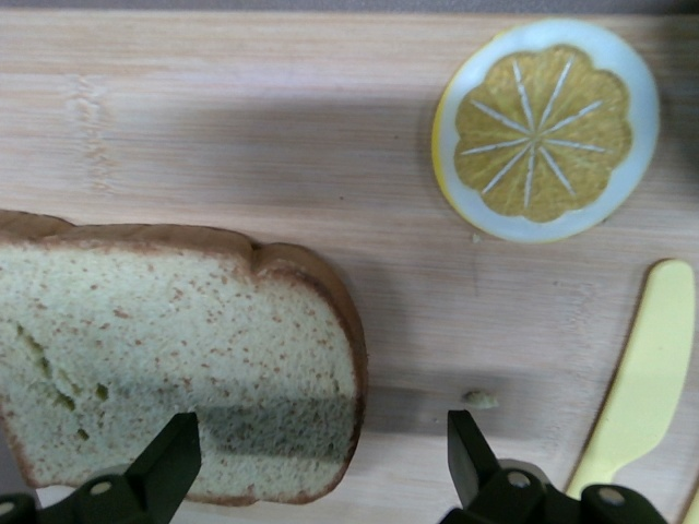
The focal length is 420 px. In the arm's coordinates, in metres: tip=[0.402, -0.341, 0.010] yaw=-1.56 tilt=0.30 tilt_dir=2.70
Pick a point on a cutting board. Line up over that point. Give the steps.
Cutting board: pixel (270, 126)
Spot straight below the gripper: (324, 417)
Offset right in the image ~ -0.013 m
Offset up in the image ~ 0.108 m
Image right, in the arm's axes = (cos(yaw), sin(yaw)) = (cos(-1.56), sin(-1.56)) = (0.011, -1.000)
Image up, in the arm's axes = (-sin(yaw), cos(yaw)) = (1.000, 0.011)
Move = offset right * image right + offset up * image up = -0.013 * (0.011, -1.000) + 0.108 * (1.000, 0.011) = (0.108, 0.014) m
Target = tip + move = (0.402, -0.341) + (0.108, 0.014) = (0.510, -0.327) m
Length of the move = sqrt(0.108**2 + 0.014**2) = 0.109 m
Lined up already (within 0.02 m)? 0.109 >= 0.02, so no
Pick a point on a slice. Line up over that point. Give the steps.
Slice: pixel (547, 122)
Spot straight below the gripper: (324, 417)
Offset right in the image ~ 0.065 m
Offset up in the image ~ 0.109 m
Image right, in the arm's axes = (cos(yaw), sin(yaw)) = (cos(-1.56), sin(-1.56)) = (0.011, -1.000)
Image up, in the arm's axes = (-sin(yaw), cos(yaw)) = (1.000, 0.011)
Move = offset right * image right + offset up * image up = 0.065 * (0.011, -1.000) + 0.109 * (1.000, 0.011) = (0.110, -0.064) m
Target = tip + move = (0.402, -0.341) + (0.110, -0.064) = (0.512, -0.405) m
Length of the move = sqrt(0.110**2 + (-0.064)**2) = 0.127 m
Lined up already (within 0.02 m)? 0.127 >= 0.02, so no
